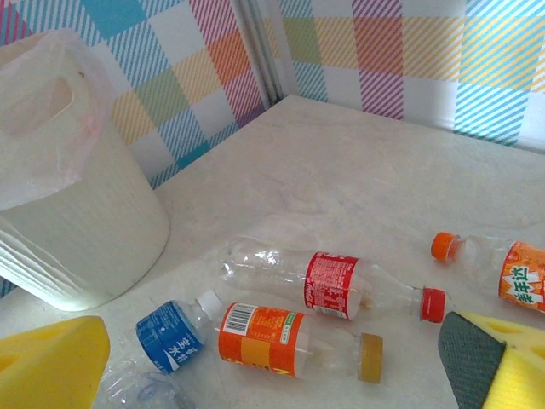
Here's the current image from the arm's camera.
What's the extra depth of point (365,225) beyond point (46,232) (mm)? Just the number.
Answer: 67
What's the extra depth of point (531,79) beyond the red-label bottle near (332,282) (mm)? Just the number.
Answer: 78
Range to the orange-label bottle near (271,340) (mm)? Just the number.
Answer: 304
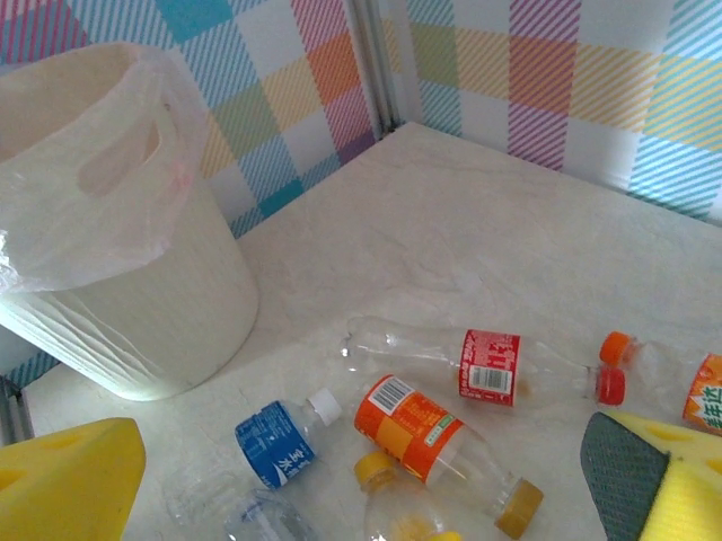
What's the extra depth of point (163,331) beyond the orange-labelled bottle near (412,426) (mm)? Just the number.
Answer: 84
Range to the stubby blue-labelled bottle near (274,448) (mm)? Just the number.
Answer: 365
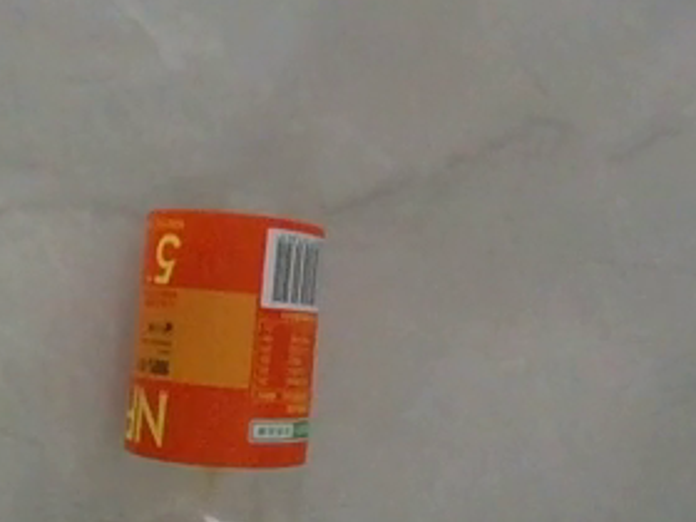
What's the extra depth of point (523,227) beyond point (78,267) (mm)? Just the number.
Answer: 58
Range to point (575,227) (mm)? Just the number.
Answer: 406
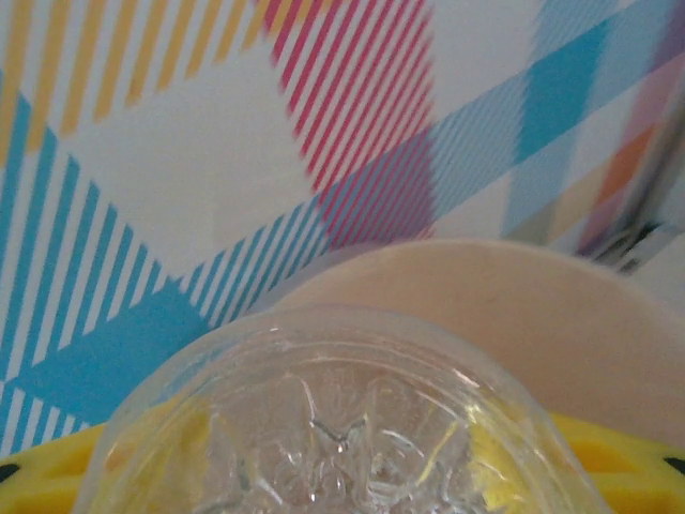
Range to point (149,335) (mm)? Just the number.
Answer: 225
